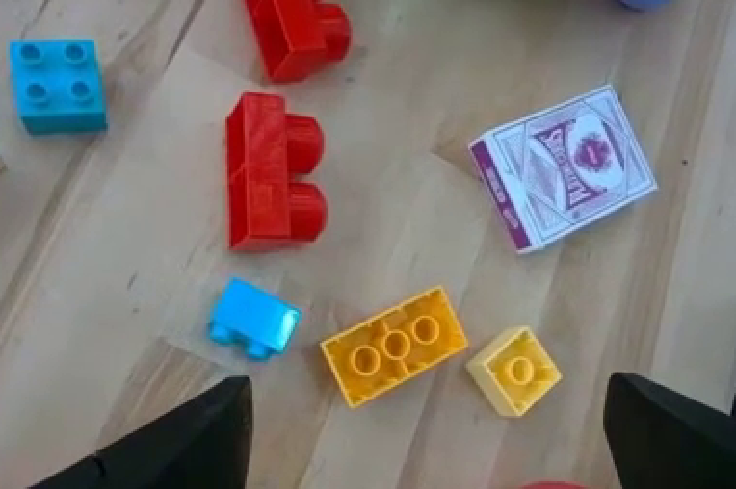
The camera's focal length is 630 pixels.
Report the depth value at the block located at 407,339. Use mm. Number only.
282
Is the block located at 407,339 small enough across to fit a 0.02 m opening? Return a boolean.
false
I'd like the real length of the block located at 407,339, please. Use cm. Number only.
6
